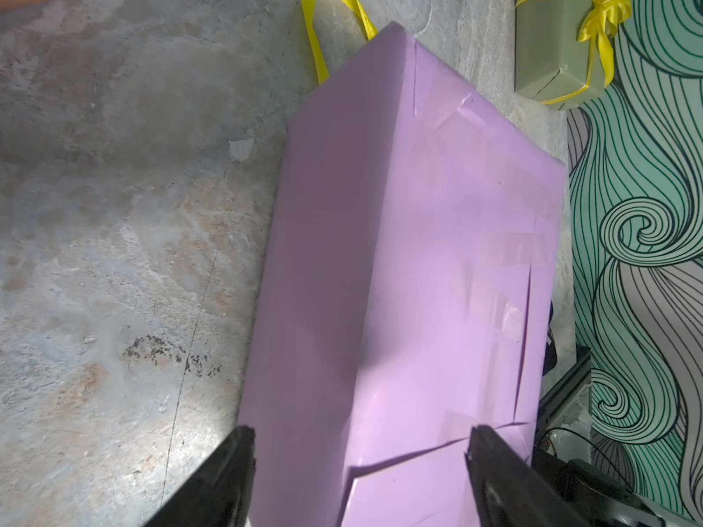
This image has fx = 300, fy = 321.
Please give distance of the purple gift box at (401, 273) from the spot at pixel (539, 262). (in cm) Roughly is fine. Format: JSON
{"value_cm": 12}
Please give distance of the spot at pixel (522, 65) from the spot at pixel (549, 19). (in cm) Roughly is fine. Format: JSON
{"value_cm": 5}
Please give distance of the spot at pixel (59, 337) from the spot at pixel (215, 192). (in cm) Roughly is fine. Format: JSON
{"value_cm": 11}
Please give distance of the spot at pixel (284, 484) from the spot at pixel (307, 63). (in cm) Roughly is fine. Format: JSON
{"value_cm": 27}
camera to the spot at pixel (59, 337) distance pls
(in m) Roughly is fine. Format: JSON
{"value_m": 0.17}
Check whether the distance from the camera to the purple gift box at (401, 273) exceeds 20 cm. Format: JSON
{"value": false}
